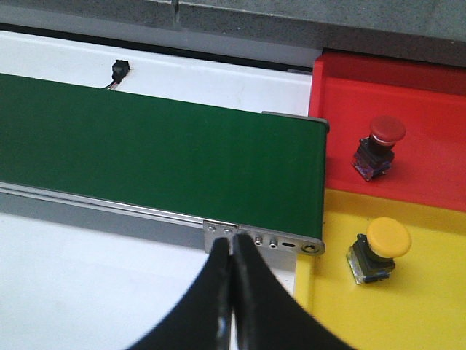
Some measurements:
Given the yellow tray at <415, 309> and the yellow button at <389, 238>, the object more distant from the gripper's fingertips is the yellow tray.
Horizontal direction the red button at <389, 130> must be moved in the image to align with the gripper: left.
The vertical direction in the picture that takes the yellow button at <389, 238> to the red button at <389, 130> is up.
